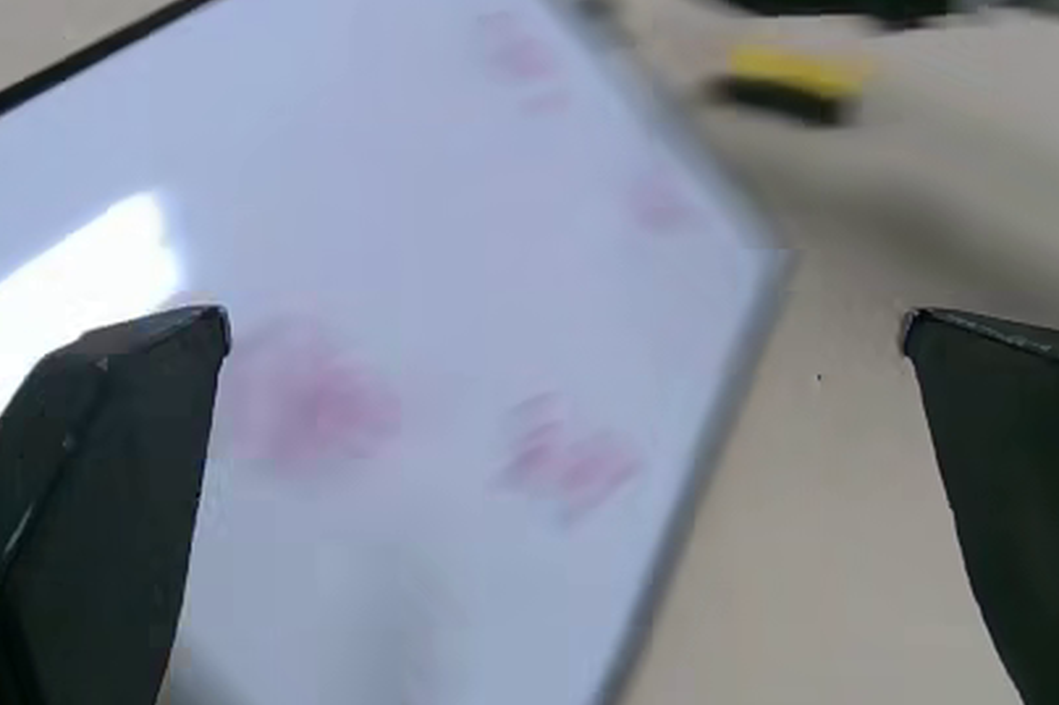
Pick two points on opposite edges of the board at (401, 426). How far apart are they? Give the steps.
Physical size ≈ 16.8 cm
Edge pixels: (75, 63), (623, 673)
Size in the image = sqrt((623 - 75)^2 + (673 - 63)^2) = 820 px
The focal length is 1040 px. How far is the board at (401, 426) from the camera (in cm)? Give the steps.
Distance from the camera = focal length * physical size / size in the image = 1040 * 16.8 / 820 = 21.3 cm
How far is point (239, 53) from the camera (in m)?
0.227
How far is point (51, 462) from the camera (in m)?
0.067
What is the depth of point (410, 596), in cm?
19.5
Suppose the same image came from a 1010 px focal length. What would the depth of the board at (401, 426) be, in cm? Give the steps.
Distance from the camera = focal length * physical size / size in the image = 1010 * 16.8 / 820 = 20.7 cm
